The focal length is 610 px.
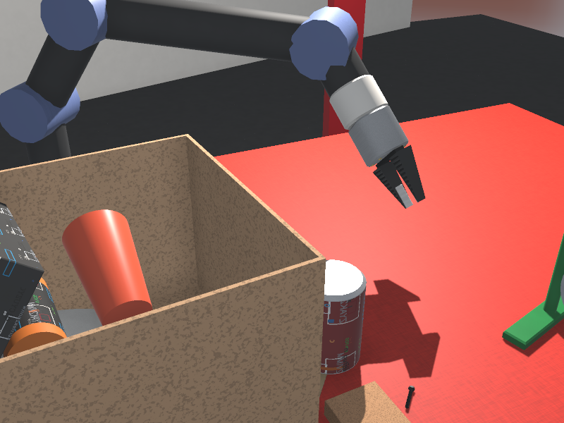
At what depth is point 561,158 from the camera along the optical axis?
119.4 centimetres

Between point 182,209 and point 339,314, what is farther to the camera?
point 182,209

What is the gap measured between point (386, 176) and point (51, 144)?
0.481 meters

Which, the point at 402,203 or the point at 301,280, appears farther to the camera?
the point at 402,203

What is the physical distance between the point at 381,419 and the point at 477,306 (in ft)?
0.854

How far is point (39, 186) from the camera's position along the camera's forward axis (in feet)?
2.143

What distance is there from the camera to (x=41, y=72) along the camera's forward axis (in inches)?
32.02

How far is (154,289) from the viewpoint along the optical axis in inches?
31.01

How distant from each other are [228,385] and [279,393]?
0.191 ft

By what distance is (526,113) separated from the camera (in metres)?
1.413

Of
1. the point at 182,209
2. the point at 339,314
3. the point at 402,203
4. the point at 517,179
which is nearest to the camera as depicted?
the point at 339,314

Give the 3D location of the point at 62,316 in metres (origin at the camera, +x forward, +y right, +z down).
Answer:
(0.622, -0.225, 0.108)

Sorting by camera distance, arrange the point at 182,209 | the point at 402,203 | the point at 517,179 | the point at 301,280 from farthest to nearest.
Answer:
the point at 517,179, the point at 402,203, the point at 182,209, the point at 301,280

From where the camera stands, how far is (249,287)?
46.4 centimetres

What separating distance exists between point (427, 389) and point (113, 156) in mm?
432

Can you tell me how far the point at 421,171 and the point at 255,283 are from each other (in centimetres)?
74.5

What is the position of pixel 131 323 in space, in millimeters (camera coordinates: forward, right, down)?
(423, -105, 78)

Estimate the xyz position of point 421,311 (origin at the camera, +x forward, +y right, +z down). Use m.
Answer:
(0.781, 0.180, 0.129)

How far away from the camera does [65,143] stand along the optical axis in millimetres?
896

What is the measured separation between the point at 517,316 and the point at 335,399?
292 mm

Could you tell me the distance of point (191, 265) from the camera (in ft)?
2.625

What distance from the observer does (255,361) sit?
503 millimetres

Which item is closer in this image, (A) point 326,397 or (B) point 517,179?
(A) point 326,397
